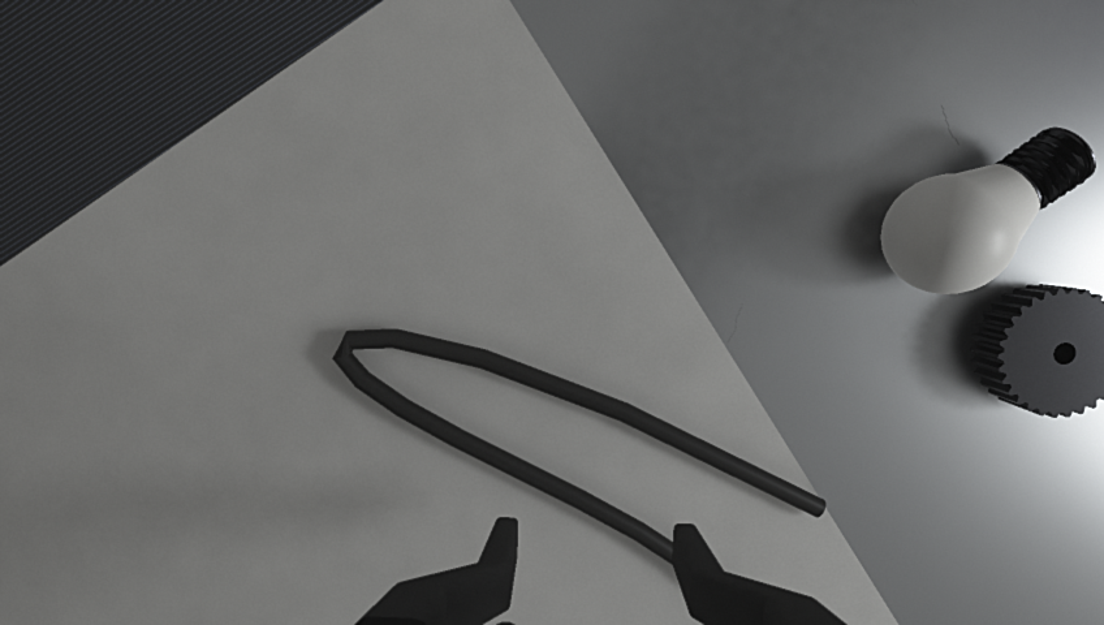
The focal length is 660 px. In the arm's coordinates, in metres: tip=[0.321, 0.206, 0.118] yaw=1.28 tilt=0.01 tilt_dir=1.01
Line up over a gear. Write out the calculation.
Gear: pixel (1043, 349)
Going straight down, the gripper lands at: (586, 478)
Error right in the picture ≈ 0.123 m
Error up in the picture ≈ 0.044 m
Picture right, in the arm's axes = (cos(yaw), sin(yaw)) = (cos(1.28), sin(1.28)) = (0.287, 0.958)
Picture up, in the arm's axes = (-sin(yaw), cos(yaw)) = (-0.958, 0.287)
Move = error right × picture right + error up × picture up = 0.123 × (0.287, 0.958) + 0.044 × (-0.958, 0.287) = (-0.007, 0.130) m
Goal = tip + move = (0.321, 0.206) + (-0.007, 0.130) = (0.314, 0.336) m
Length of the move = √((-0.007)² + 0.130²) = 0.130 m
Already lined up (within 0.02 m)? 0.130 ≥ 0.02, so no
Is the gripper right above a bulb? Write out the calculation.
Bulb: pixel (979, 214)
Going straight down, the gripper lands at: (586, 478)
Error right in the picture ≈ 0.091 m
Error up in the picture ≈ 0.079 m
Picture right, in the arm's axes = (cos(yaw), sin(yaw)) = (cos(1.28), sin(1.28)) = (0.287, 0.958)
Picture up, in the arm's axes = (-sin(yaw), cos(yaw)) = (-0.958, 0.287)
Move = error right × picture right + error up × picture up = 0.091 × (0.287, 0.958) + 0.079 × (-0.958, 0.287) = (-0.050, 0.110) m
Goal = tip + move = (0.321, 0.206) + (-0.050, 0.110) = (0.271, 0.316) m
Length of the move = √((-0.050)² + 0.110²) = 0.121 m
Lined up (within 0.02 m)? 0.121 ≥ 0.02, so no
